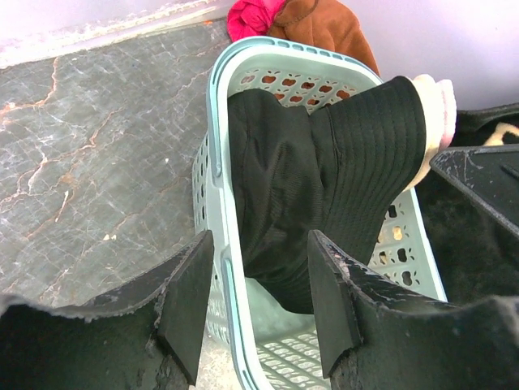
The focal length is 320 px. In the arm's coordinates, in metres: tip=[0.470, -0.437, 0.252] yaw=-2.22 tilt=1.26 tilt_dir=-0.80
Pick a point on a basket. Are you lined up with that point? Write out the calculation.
Basket: at (271, 340)
Where the gripper would land if it went straight down: (172, 277)
Error right in the image ~ 0.117 m
Error up in the image ~ -0.068 m
Image right, in the arm's axes = (cos(yaw), sin(yaw)) = (cos(-2.22), sin(-2.22)) = (-0.605, -0.797)
Image up, in the arm's axes = (-sin(yaw), cos(yaw)) = (0.797, -0.605)
Move = error right * image right + error up * image up = 0.117 * (-0.605, -0.797) + (-0.068) * (0.797, -0.605) = (-0.125, -0.052) m
Target = tip + move = (0.470, -0.437) + (-0.125, -0.052) = (0.345, -0.489) m
Length of the move = sqrt((-0.125)**2 + (-0.052)**2) = 0.135 m
Lined up (within 0.02 m)? 0.135 >= 0.02, so no
